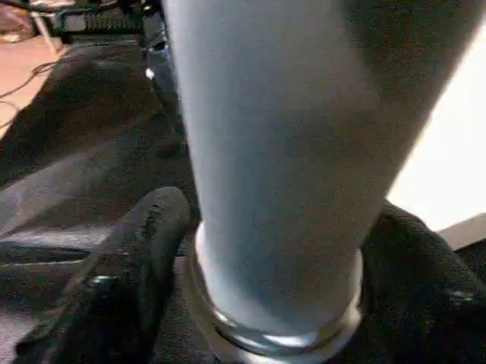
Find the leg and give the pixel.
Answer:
(280, 167)

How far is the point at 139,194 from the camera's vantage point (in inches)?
7.62
